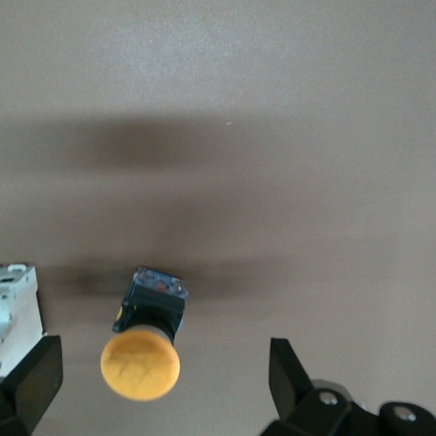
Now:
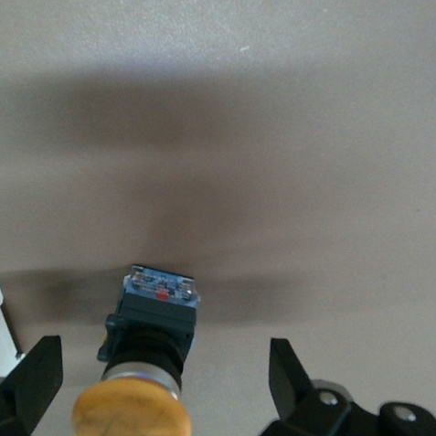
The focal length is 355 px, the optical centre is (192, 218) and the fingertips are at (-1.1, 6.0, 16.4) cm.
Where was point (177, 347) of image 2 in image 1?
[171, 322]
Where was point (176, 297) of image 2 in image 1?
[171, 290]
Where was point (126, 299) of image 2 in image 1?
[135, 288]
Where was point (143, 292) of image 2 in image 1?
[147, 285]
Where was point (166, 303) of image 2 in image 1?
[164, 293]
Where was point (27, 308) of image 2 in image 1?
[56, 294]
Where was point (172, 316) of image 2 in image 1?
[168, 302]
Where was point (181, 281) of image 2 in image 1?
[174, 281]
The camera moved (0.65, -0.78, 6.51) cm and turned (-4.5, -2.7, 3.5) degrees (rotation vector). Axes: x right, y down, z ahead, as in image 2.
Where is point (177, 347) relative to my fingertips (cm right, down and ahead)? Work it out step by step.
Same point in image 1: (171, 322)
Lens distortion: small
Corrected for the turn = (171, 322) rotated by (4.5, 2.7, -3.5) degrees = (193, 293)
Shift in y = 293 - 347 = -54 px
Pixels from centre = 293 - 218 = 75 px
Depth = (focal length · move down - pixels from centre · move ahead) / shift = (355 · (-0.78) - 75 · 6.51) / (-54) = (-276.9 - 488.25) / (-54) = -765.15 / (-54) = 14.2 cm
Right of the camera = (x - centre x) · depth / focal length = (177 - 192) · 14.2 / 355 = -0.6 cm
Down from the camera = (y - centre y) · depth / focal length = (347 - 218) · 14.2 / 355 = 5.2 cm
From the fingertips = (right, down, depth) - fingertips = (-0.6, 5.2, 14.2) - (-1.1, 6.0, 16.4) = (0.5, -0.8, -2.2) cm
Between the fingers? maybe
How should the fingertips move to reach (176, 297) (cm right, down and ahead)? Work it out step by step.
Same point in image 1: (171, 290)
Lens distortion: small
Corrected for the turn = (171, 290) rotated by (4.5, 2.7, -3.5) degrees = (191, 262)
Shift in y = 262 - 297 = -35 px
Pixels from centre = 262 - 218 = 44 px
Depth = (focal length · move down - pixels from centre · move ahead) / shift = (355 · (-0.78) - 44 · 6.51) / (-35) = (-276.9 - 286.44) / (-35) = -563.34 / (-35) = 16.1 cm
Right of the camera = (x - centre x) · depth / focal length = (176 - 192) · 16.1 / 355 = -0.7 cm
Down from the camera = (y - centre y) · depth / focal length = (297 - 218) · 16.1 / 355 = 3.6 cm
From the fingertips = (right, down, depth) - fingertips = (-0.7, 3.6, 16.1) - (-1.1, 6.0, 16.4) = (0.4, -2.4, -0.3) cm
Between the fingers? no
